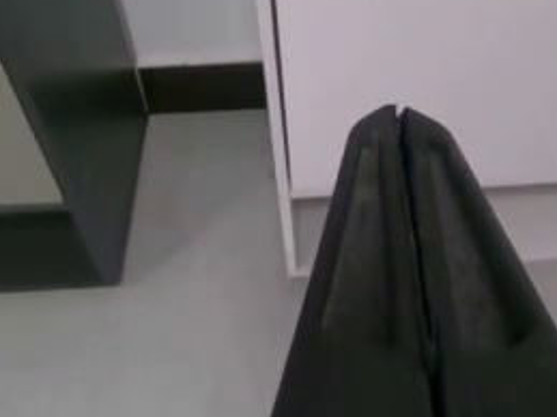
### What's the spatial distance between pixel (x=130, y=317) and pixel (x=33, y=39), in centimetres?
It's about 30.5 centimetres.

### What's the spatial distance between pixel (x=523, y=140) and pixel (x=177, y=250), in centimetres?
It's about 39.3 centimetres.

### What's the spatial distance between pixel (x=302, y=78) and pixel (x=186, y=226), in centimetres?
It's about 32.6 centimetres.

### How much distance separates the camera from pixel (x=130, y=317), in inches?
Somewhere near 29.2 inches.

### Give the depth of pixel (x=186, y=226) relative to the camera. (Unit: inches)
Around 31.9 inches.

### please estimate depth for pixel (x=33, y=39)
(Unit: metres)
The camera is 0.561 metres from pixel (x=33, y=39).

